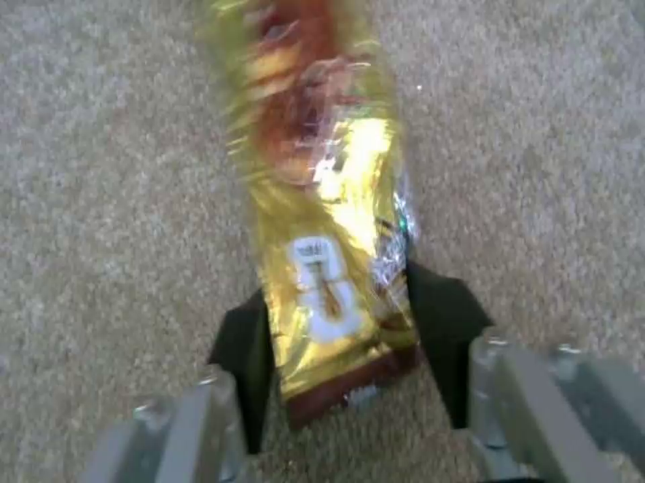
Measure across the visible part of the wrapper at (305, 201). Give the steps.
Physical size ≈ 4.9 cm
Opposite edges: (252, 212), (405, 182)
Apparent size = √((405 - 252)² + (212 - 182)²) = 156 px
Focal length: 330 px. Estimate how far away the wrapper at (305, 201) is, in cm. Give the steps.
Depth = focal length · physical size / apparent size = 330 · 4.9 / 156 = 10.4 cm
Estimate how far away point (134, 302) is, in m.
0.12
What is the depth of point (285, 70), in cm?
11.1
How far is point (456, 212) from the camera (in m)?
0.13
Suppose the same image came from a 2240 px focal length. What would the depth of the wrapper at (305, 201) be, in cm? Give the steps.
Depth = focal length · physical size / apparent size = 2240 · 4.9 / 156 = 70.4 cm
